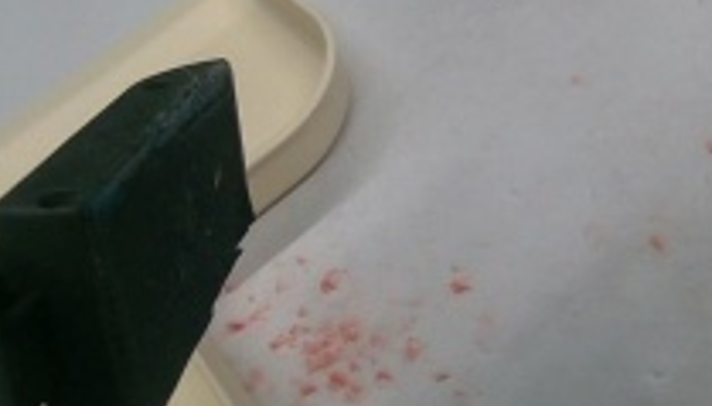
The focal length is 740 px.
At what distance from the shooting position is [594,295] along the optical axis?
0.159 m

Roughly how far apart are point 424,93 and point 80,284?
5.59 inches

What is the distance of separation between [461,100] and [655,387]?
9.3 centimetres

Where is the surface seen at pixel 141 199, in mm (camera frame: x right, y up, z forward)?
(-23, 1, 85)

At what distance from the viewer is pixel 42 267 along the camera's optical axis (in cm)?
7.9

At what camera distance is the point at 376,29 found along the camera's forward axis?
22.9 cm

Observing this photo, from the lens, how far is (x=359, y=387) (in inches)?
6.61

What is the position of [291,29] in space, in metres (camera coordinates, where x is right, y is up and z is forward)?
(-0.019, 0.053, 0.229)

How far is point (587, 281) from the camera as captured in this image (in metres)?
0.161

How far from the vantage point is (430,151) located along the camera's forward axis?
0.196 metres

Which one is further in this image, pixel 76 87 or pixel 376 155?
pixel 76 87

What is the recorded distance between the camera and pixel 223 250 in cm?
10.5

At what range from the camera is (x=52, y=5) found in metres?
0.296

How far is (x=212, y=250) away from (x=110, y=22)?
0.202 meters

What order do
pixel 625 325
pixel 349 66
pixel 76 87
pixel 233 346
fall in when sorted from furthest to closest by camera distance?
1. pixel 76 87
2. pixel 349 66
3. pixel 233 346
4. pixel 625 325

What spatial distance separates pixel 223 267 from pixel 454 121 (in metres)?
0.108

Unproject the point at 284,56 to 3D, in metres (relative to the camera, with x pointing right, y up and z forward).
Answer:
(-0.021, 0.045, 0.232)

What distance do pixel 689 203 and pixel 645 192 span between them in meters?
0.010

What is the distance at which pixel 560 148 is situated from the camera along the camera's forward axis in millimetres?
182

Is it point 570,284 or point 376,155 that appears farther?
point 376,155

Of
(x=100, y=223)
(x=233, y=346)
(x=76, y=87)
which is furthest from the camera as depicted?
(x=76, y=87)

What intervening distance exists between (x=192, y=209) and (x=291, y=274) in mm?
95

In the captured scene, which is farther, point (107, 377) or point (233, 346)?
point (233, 346)
